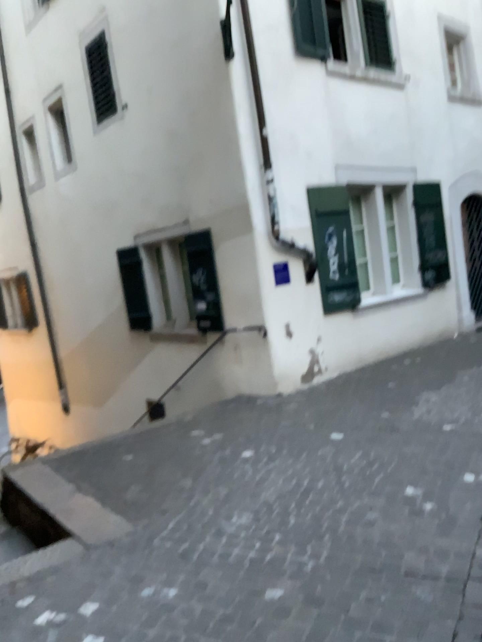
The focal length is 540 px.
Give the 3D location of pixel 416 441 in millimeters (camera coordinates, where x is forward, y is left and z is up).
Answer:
(4574, -1494, -1077)

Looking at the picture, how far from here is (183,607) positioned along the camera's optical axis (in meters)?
2.57

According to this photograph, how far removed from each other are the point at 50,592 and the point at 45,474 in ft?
7.32

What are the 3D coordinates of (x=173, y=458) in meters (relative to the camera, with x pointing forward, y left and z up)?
(4.88, 0.60, -1.31)

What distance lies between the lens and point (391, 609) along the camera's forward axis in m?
2.40

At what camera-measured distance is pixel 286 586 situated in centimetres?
265

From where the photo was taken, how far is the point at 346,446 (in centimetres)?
462

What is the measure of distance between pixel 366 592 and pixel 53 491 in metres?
2.90

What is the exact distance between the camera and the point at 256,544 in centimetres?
312

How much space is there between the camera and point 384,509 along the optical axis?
3418 mm

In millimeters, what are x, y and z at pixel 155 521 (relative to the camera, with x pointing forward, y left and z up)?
(3627, 564, -1392)

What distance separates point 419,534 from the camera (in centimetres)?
307

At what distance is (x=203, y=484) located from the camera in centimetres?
417

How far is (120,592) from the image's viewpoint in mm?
2781
